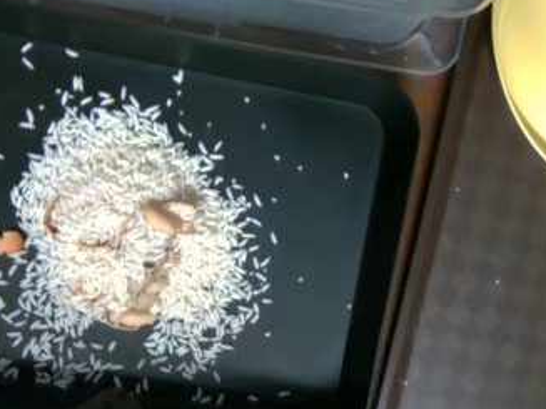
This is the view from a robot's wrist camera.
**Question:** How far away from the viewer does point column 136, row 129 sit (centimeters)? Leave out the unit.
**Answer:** 27.9

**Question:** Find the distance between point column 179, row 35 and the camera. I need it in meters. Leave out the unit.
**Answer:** 0.272

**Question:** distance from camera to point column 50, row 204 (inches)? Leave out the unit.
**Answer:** 11.1

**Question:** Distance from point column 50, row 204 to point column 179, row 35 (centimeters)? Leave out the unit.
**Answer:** 10.2

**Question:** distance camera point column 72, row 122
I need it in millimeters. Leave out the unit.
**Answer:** 280

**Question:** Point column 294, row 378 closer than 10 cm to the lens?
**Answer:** no

